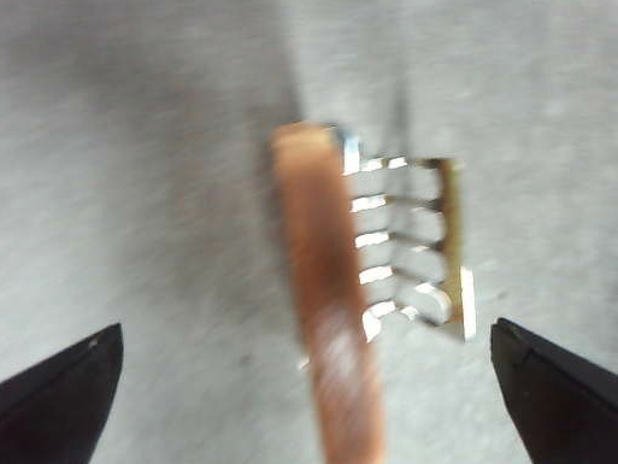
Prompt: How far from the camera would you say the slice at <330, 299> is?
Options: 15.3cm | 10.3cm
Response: 15.3cm

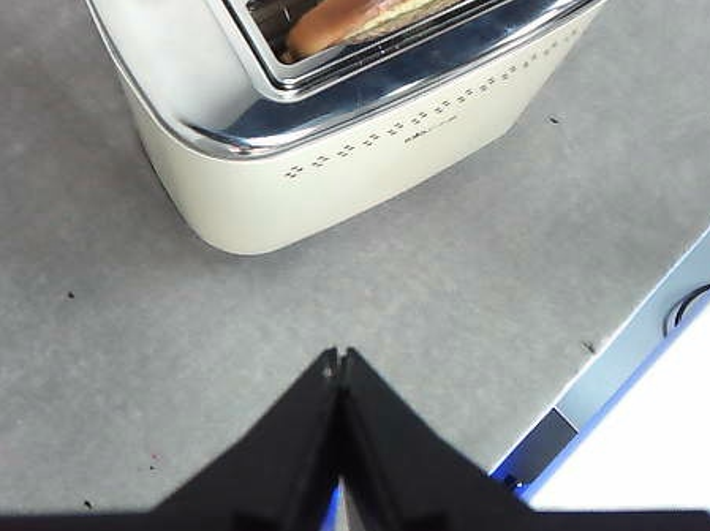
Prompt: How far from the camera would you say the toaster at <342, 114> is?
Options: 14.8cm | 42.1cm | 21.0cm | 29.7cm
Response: 29.7cm

